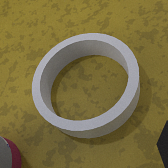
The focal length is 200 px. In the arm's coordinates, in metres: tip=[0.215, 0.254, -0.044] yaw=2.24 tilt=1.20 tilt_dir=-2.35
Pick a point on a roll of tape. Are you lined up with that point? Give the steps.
Roll of tape: pixel (72, 53)
Going straight down, the gripper lands at: (92, 147)
Error right in the image ~ -0.014 m
Error up in the image ~ 0.089 m
Image right, in the arm's axes = (cos(yaw), sin(yaw)) = (cos(2.24), sin(2.24)) = (-0.620, 0.784)
Image up, in the arm's axes = (-sin(yaw), cos(yaw)) = (-0.784, -0.620)
Move = error right * image right + error up * image up = -0.014 * (-0.620, 0.784) + 0.089 * (-0.784, -0.620) = (-0.061, -0.066) m
Goal = tip + move = (0.215, 0.254) + (-0.061, -0.066) = (0.154, 0.188) m
Distance to move = sqrt((-0.061)**2 + (-0.066)**2) = 0.090 m
Lined up (within 0.02 m)? 0.090 >= 0.02, so no
